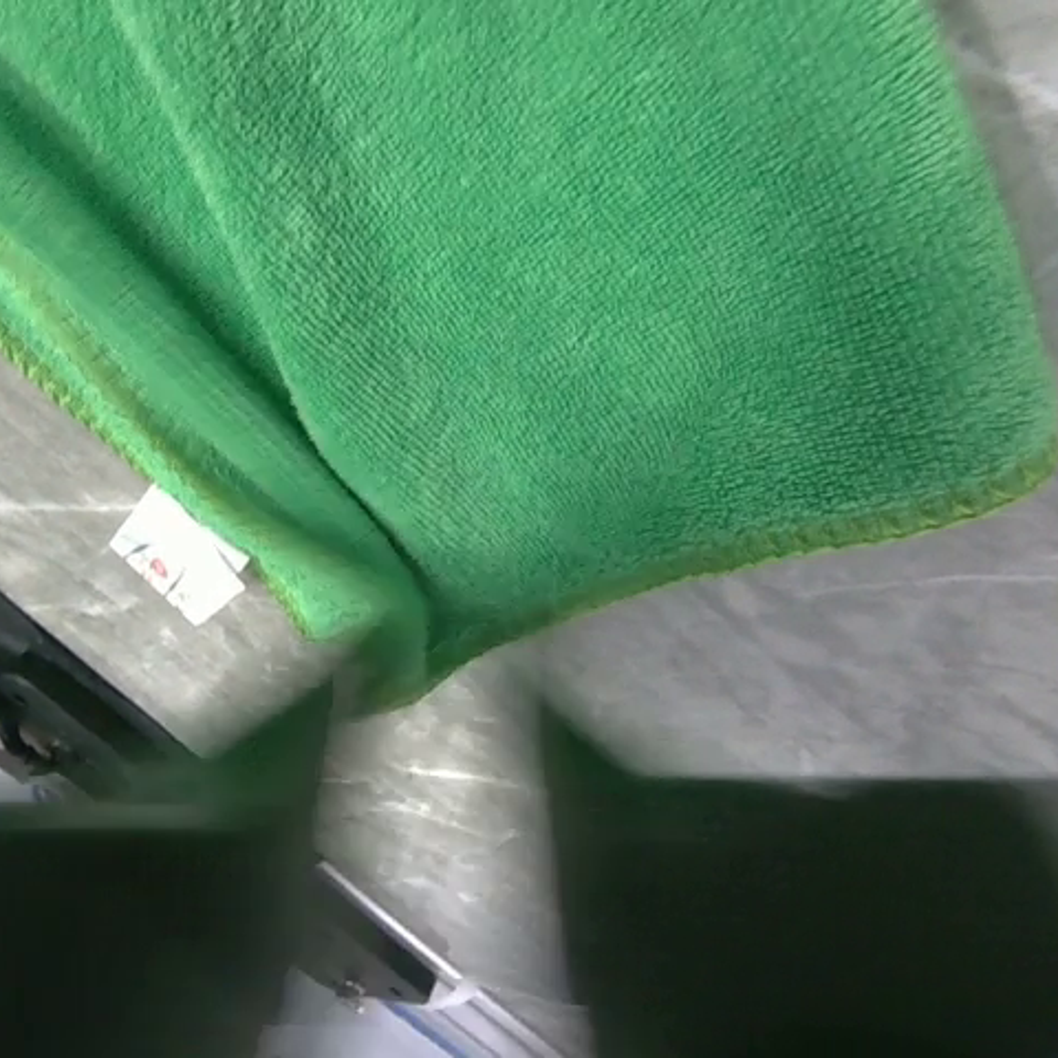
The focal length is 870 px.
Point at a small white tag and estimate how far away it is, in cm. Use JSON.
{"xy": [175, 552], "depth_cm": 19.6}
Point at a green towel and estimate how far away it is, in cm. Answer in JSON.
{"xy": [514, 314], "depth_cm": 10.8}
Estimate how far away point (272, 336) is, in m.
0.12
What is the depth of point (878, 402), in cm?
9.9
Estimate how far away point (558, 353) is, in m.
0.11
